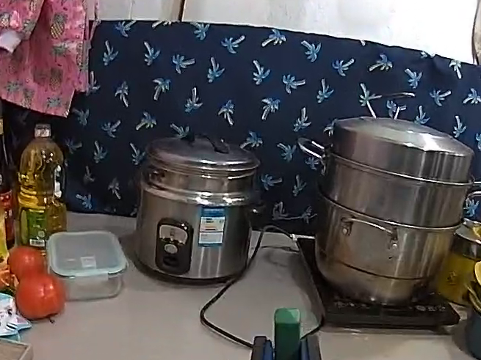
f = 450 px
The distance from the camera to the tomato @ [37, 292] comes out to 66.3 cm.
In reality, the steel steamer pot @ [396, 183] is 29.3 cm wide.
The segment joining the steel steamer pot @ [396, 183] and the tomato @ [37, 292] has a length of 63.0 cm.
From the viewpoint of this photo, the steel steamer pot @ [396, 183] is 74.5 cm away.
